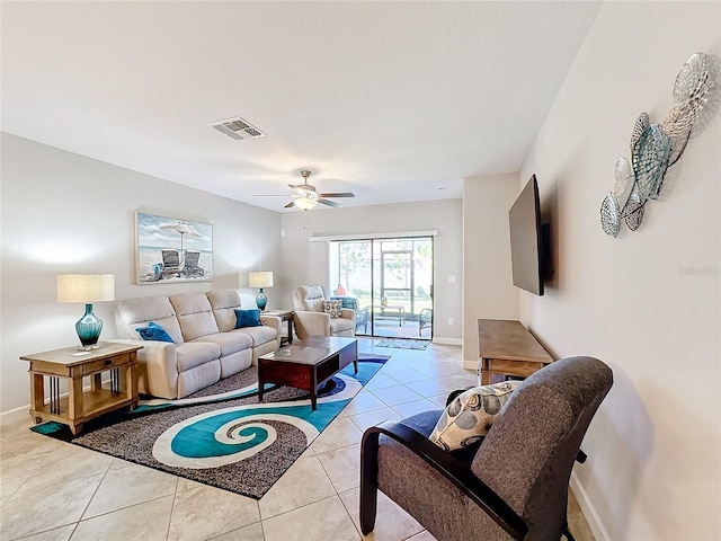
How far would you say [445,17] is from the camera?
5.03 ft

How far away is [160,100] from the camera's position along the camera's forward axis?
88.6 inches

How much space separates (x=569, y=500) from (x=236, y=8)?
3092mm

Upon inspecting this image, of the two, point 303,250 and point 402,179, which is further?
point 303,250

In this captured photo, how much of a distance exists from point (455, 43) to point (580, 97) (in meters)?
0.77

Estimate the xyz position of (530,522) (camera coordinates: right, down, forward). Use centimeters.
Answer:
(57, 84, 107)

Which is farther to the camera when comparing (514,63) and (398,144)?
(398,144)

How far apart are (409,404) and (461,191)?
3.37 metres

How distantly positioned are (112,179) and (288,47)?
3074 mm

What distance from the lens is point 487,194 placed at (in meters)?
4.13

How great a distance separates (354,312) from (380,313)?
83 centimetres

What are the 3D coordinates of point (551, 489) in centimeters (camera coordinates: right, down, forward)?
(69, 79, 117)

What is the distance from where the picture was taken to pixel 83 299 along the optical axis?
109 inches

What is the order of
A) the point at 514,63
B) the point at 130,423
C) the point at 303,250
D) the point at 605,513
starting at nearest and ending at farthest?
1. the point at 605,513
2. the point at 514,63
3. the point at 130,423
4. the point at 303,250

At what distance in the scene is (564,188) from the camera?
2096 millimetres

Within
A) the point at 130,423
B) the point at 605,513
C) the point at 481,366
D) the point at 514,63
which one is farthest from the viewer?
the point at 130,423

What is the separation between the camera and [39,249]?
299cm

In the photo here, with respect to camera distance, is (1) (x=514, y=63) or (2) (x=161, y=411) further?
(2) (x=161, y=411)

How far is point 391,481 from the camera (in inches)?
58.1

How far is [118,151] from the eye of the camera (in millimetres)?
3232

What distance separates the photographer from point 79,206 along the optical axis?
10.9 feet

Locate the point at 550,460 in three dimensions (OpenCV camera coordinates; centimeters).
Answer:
(60, 60, 102)

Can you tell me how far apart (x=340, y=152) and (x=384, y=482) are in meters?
2.84
